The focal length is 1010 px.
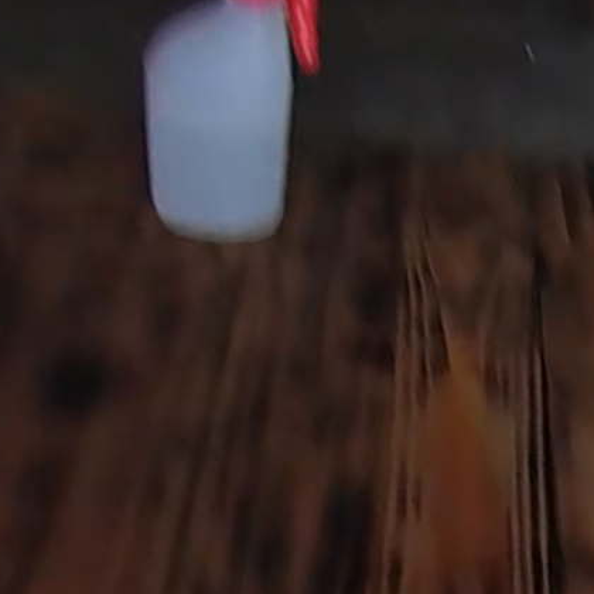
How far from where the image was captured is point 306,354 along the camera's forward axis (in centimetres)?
56.5

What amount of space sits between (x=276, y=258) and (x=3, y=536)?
22.8 cm

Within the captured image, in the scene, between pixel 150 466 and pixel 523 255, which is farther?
pixel 523 255

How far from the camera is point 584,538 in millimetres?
486

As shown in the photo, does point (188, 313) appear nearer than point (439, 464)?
No

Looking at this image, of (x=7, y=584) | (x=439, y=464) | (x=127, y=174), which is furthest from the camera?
(x=127, y=174)

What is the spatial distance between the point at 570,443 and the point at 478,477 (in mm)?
58

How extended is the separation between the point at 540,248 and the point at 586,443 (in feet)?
0.48

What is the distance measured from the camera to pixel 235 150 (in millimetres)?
648

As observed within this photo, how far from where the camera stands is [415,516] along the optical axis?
49.2 cm

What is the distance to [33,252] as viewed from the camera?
1.959ft

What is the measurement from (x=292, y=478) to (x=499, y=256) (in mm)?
209

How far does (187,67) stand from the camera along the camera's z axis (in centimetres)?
59.1

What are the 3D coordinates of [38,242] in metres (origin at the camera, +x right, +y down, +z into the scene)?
(-0.150, -0.031, 0.604)

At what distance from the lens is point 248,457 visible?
515 mm

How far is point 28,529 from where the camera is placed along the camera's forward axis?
1.586 ft

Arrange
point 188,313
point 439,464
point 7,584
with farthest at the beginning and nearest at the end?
point 188,313, point 439,464, point 7,584

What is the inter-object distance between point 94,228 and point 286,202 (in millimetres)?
120

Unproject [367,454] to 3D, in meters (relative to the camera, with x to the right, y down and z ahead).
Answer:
(0.037, 0.082, 0.525)

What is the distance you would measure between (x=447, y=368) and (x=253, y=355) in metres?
0.11

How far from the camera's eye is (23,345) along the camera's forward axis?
0.57 m

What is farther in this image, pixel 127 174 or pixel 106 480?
pixel 127 174

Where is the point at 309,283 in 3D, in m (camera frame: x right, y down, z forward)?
(0.007, -0.008, 0.602)
